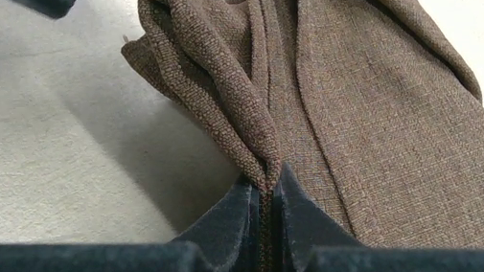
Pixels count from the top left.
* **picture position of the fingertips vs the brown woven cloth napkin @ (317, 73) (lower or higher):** lower
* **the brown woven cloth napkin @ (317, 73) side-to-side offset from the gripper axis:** 0.02 m right
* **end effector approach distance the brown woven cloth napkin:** 0.04 m
